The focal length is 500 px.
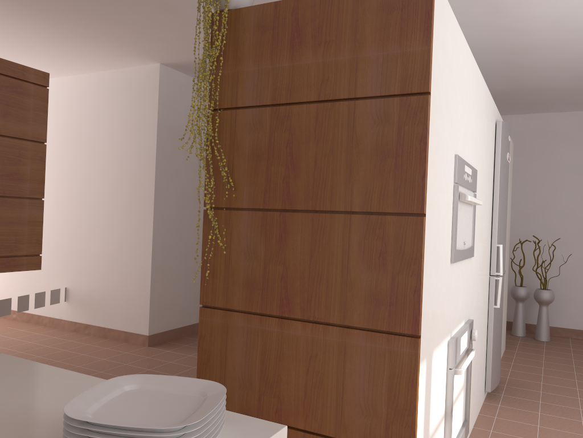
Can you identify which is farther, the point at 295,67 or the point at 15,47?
the point at 15,47

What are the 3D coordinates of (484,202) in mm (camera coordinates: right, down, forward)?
(1161, -98, 3042)

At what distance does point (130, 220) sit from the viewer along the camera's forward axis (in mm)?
4581

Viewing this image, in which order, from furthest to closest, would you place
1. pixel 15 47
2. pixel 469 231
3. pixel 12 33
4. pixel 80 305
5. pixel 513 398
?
1. pixel 80 305
2. pixel 15 47
3. pixel 12 33
4. pixel 513 398
5. pixel 469 231

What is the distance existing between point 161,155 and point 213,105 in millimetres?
2606

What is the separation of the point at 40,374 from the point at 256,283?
0.93m

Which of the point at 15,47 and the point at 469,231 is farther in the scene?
the point at 15,47

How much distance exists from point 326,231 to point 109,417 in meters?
1.15

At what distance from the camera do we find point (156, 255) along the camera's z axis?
14.8 ft

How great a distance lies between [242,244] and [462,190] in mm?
1027

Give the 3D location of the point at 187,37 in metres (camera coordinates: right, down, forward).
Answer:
(-0.78, -1.36, 3.78)

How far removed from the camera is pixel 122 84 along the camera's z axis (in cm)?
466

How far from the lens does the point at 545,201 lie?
5714 millimetres

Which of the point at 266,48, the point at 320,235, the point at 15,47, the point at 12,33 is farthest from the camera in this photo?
the point at 15,47

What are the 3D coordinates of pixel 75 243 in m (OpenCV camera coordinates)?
(-2.10, 0.24, 4.90)

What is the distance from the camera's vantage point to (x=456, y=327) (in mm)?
2311

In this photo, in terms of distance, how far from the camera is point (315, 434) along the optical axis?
71.9 inches

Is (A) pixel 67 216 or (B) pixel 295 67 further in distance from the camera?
(A) pixel 67 216

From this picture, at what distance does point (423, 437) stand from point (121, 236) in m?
3.55

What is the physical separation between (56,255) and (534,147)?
5302mm

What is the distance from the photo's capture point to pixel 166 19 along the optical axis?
3.45 meters

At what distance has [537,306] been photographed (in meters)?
5.73

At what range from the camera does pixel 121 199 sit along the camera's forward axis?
4.63 meters
